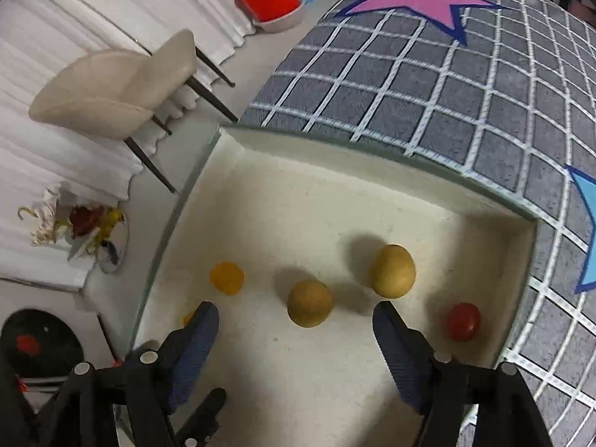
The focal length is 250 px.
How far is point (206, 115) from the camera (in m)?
1.129
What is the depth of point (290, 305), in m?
0.130
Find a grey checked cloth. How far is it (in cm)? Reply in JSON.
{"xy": [445, 94], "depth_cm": 14.1}
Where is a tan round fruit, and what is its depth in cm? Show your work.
Position in the image: (309, 303)
Edge pixels: (293, 287), (325, 319)
Size in the image = √((325 - 293)² + (319 - 287)²) = 45 px
Physical size ≈ 2.4 cm
Distance from the camera = focal length · physical size / size in the image = 250 · 2.4 / 45 = 13.3 cm
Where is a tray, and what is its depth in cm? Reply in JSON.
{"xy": [383, 403], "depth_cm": 11.5}
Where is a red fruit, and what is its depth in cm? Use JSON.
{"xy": [463, 322], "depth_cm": 10.0}
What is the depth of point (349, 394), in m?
0.124
